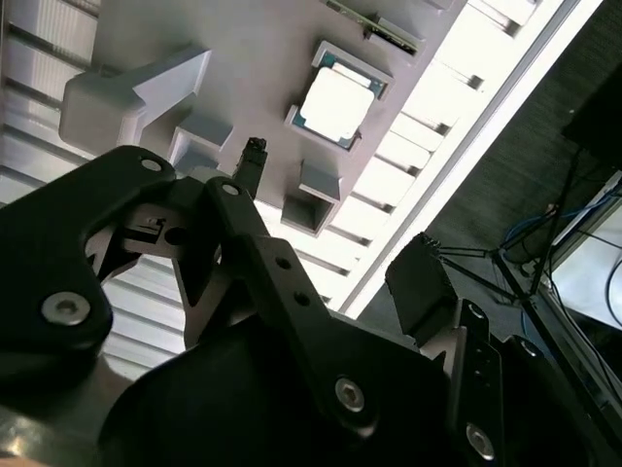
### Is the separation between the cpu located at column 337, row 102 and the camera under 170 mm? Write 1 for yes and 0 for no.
0

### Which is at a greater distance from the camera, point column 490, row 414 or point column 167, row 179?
Point column 167, row 179.

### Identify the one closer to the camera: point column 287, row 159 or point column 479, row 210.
Point column 287, row 159.

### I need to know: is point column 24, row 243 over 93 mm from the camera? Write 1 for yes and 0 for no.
0

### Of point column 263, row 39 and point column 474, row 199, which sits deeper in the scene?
Point column 474, row 199.

